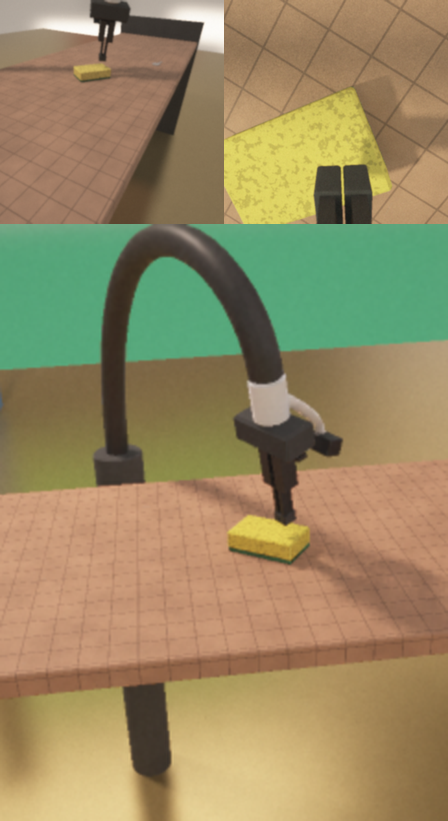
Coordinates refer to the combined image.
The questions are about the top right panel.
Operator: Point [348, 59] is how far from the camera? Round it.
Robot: Estimated at 13 centimetres.
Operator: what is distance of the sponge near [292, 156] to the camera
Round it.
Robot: 12 centimetres.
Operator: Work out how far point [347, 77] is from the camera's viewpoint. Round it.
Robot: 14 centimetres from the camera.
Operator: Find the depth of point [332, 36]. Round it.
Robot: Its depth is about 13 centimetres.
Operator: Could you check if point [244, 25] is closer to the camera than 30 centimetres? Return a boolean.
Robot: True
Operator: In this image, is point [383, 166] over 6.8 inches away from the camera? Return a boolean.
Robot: False
